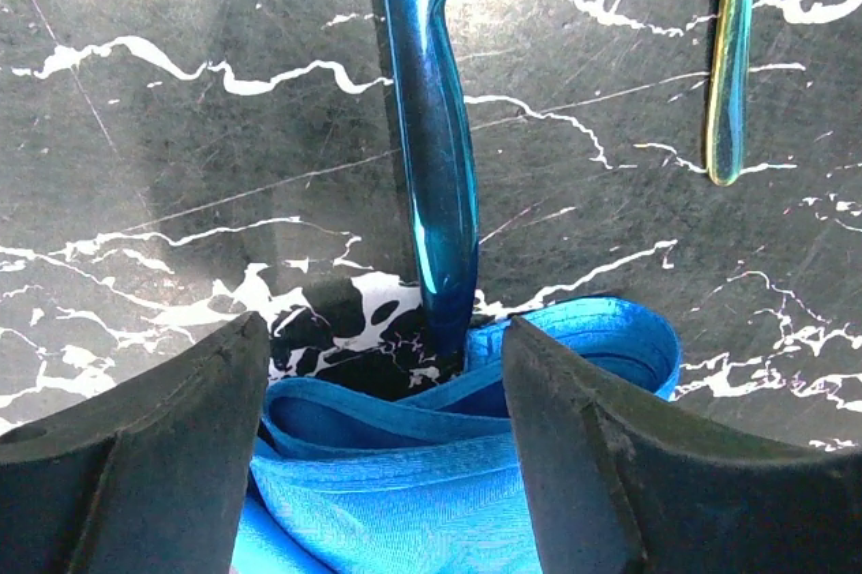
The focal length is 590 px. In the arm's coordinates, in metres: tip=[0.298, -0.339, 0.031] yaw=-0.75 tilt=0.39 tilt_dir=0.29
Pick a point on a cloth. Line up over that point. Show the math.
Cloth: pixel (383, 495)
Spot straight below the gripper: (371, 290)
Offset right in the image ≈ -0.003 m
Offset up in the image ≈ -0.037 m
Image right, in the arm's axes = (cos(yaw), sin(yaw)) = (cos(-0.75), sin(-0.75)) = (0.732, -0.682)
Image up, in the arm's axes = (-sin(yaw), cos(yaw)) = (0.682, 0.732)
Move = offset right · image right + offset up · image up = -0.003 · (0.732, -0.682) + (-0.037) · (0.682, 0.732) = (-0.027, -0.025) m
New position = tip + move = (0.298, -0.339) + (-0.027, -0.025) = (0.271, -0.364) m
Distance to move = √((-0.027)² + (-0.025)²) = 0.037 m
Lined up before the move (within 0.02 m)? 0.037 ≥ 0.02, so no
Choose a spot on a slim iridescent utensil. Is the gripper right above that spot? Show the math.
Slim iridescent utensil: pixel (733, 25)
Spot straight below the gripper: (371, 290)
Offset right in the image ≈ 0.087 m
Offset up in the image ≈ 0.068 m
Image right, in the arm's axes = (cos(yaw), sin(yaw)) = (cos(-0.75), sin(-0.75)) = (0.732, -0.682)
Image up, in the arm's axes = (-sin(yaw), cos(yaw)) = (0.682, 0.732)
Move = offset right · image right + offset up · image up = 0.087 · (0.732, -0.682) + 0.068 · (0.682, 0.732) = (0.110, -0.010) m
New position = tip + move = (0.298, -0.339) + (0.110, -0.010) = (0.408, -0.349) m
Distance to move = √(0.110² + (-0.010)²) = 0.110 m
Lined up (within 0.02 m)? 0.110 ≥ 0.02, so no
